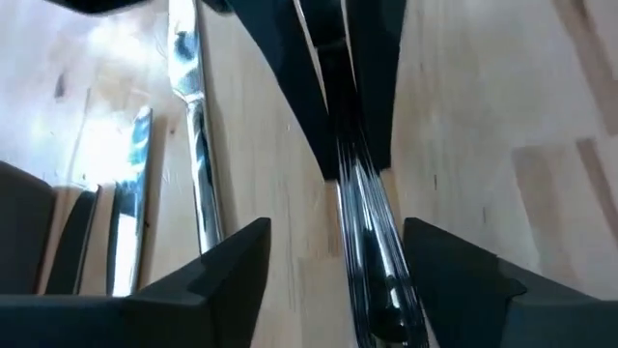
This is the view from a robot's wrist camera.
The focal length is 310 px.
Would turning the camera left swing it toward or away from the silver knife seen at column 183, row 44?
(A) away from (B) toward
(B) toward
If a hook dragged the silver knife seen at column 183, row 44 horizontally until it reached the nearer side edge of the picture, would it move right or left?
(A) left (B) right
(A) left
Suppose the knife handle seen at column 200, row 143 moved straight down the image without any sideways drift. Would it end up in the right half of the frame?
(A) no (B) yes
(A) no
